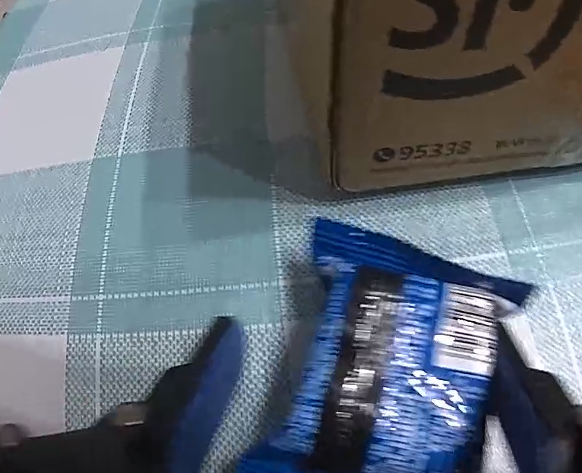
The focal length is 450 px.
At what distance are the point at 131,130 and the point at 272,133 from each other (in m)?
0.07

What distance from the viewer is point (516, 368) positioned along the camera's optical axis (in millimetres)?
96

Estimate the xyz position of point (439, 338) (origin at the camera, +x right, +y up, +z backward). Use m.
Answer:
(0.041, -0.029, -0.118)

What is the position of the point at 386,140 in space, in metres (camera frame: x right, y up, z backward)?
(0.031, 0.032, -0.145)

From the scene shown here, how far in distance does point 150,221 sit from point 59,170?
0.06m

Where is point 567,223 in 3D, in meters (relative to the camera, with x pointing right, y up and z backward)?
(0.119, 0.005, -0.168)

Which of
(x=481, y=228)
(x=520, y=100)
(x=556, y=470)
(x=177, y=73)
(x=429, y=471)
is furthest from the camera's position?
(x=177, y=73)

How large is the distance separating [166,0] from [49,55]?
8.8 centimetres

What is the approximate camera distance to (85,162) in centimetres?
19.9

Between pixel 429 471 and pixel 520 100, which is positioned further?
pixel 520 100

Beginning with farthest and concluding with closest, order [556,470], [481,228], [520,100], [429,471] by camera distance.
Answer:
[481,228], [520,100], [429,471], [556,470]

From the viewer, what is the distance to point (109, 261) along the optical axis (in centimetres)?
17.3

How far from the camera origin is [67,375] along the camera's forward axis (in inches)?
5.95

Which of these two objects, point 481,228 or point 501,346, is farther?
point 481,228

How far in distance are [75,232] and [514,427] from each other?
7.02 inches

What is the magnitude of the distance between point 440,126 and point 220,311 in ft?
0.33

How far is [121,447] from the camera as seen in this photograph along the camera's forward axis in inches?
2.81

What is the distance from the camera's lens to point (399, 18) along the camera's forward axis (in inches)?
4.04

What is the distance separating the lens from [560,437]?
67 mm

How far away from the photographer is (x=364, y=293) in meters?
0.12

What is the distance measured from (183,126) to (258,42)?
2.76 inches

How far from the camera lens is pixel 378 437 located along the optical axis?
10.9 cm

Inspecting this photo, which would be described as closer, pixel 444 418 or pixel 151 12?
pixel 444 418
